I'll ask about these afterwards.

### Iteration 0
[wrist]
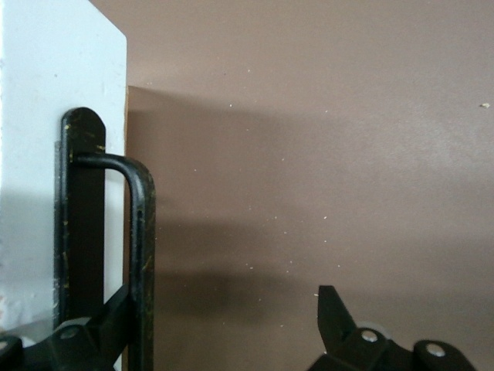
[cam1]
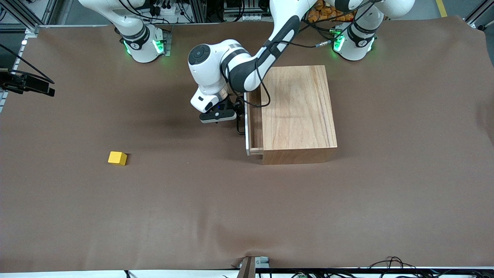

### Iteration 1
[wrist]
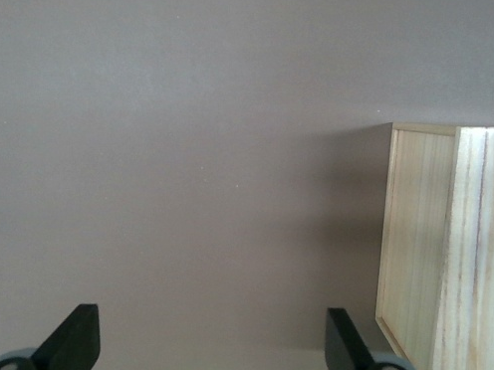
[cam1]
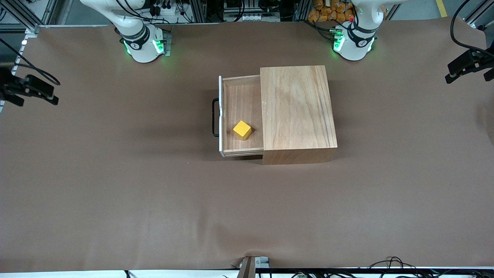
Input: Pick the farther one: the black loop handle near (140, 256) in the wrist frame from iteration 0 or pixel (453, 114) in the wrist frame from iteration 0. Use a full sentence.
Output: Of the black loop handle near (140, 256) in the wrist frame from iteration 0 and pixel (453, 114) in the wrist frame from iteration 0, the one sitting further away is pixel (453, 114) in the wrist frame from iteration 0.
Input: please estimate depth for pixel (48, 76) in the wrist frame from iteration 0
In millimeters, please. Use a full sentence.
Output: Looking through the camera, pixel (48, 76) in the wrist frame from iteration 0 is about 128mm away.
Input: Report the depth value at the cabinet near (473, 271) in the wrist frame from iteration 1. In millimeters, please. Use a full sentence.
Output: The cabinet near (473, 271) in the wrist frame from iteration 1 is at a depth of 453mm.
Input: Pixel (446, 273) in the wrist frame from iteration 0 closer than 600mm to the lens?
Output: yes
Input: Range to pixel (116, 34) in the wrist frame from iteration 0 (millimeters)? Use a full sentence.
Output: The depth of pixel (116, 34) in the wrist frame from iteration 0 is 172mm.
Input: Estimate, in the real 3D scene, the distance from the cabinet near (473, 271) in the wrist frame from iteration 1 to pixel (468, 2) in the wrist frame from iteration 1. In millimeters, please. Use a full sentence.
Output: The direct distance between the cabinet near (473, 271) in the wrist frame from iteration 1 and pixel (468, 2) in the wrist frame from iteration 1 works out to 423mm.
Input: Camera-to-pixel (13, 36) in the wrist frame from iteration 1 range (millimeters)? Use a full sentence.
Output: From the lens, pixel (13, 36) in the wrist frame from iteration 1 is about 629mm away.
